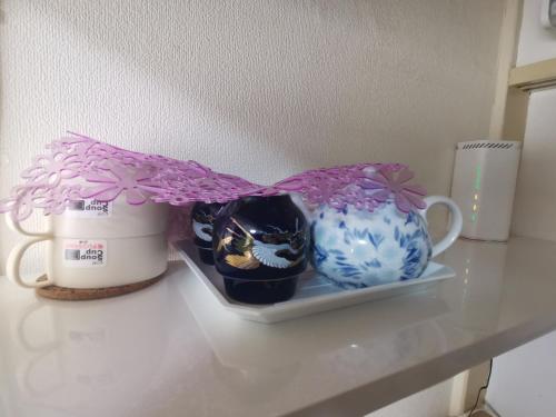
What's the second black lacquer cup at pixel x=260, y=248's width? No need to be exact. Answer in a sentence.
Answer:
To grasp the second black lacquer cup at pixel x=260, y=248, the gripper must open about 8 centimetres.
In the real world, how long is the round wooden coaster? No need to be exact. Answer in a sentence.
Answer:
The longest measurement of the round wooden coaster is around 12 centimetres.
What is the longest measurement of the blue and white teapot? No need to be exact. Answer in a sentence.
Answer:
The overall length of the blue and white teapot works out to 15 centimetres.
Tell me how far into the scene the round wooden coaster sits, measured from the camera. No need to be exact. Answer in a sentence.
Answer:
From where the picture was taken, the round wooden coaster is about 35 centimetres away.
